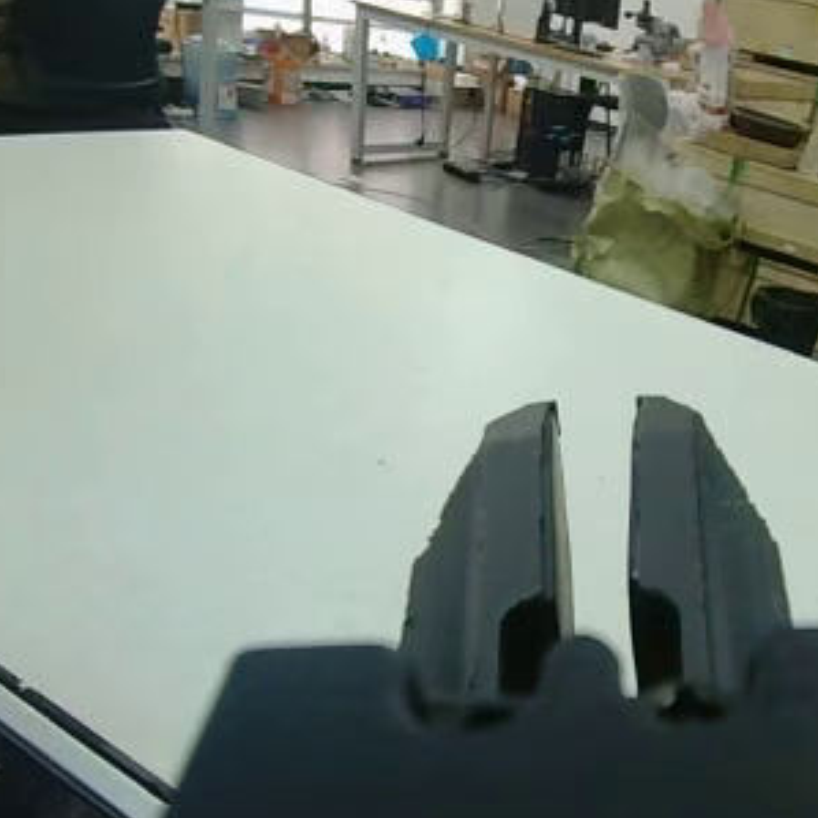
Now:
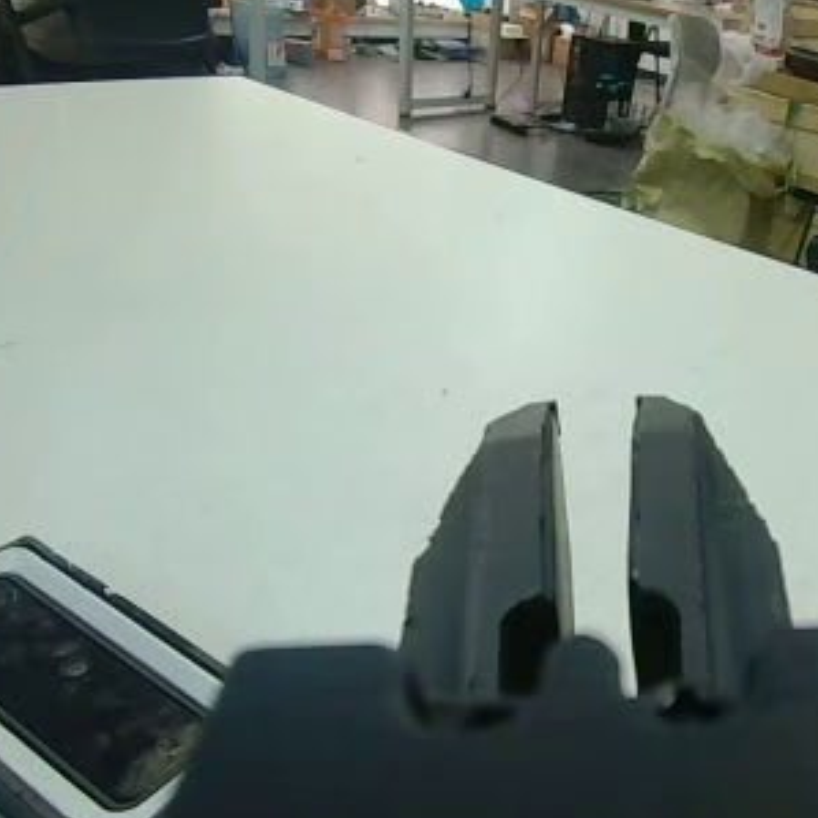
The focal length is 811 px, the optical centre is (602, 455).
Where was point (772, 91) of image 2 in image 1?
[718, 149]
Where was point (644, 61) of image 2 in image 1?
[595, 114]
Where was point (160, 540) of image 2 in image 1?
[81, 623]
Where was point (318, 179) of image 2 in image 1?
[262, 237]
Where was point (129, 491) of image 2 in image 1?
[52, 570]
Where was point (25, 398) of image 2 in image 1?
out of view
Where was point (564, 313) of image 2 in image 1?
[506, 377]
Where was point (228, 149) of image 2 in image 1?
[170, 205]
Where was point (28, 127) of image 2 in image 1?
out of view
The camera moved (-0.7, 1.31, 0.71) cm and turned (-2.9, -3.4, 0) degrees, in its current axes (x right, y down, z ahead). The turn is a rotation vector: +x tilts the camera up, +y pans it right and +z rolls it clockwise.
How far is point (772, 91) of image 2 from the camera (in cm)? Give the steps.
Same point in image 1: (718, 149)
Lens distortion: small
Corrected for the turn = (718, 149) rotated by (2.9, 3.4, 0) degrees = (771, 98)
Parallax in y = 98 − 91 = 7 px, too small to triangulate
Estimated depth ≈ 291.8 cm
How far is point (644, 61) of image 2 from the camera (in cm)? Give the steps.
Same point in image 1: (595, 114)
Lens distortion: small
Corrected for the turn = (595, 114) rotated by (2.9, 3.4, 0) degrees = (644, 64)
Parallax in y = 64 − 61 = 3 px, too small to triangulate
Estimated depth ≈ 469.4 cm
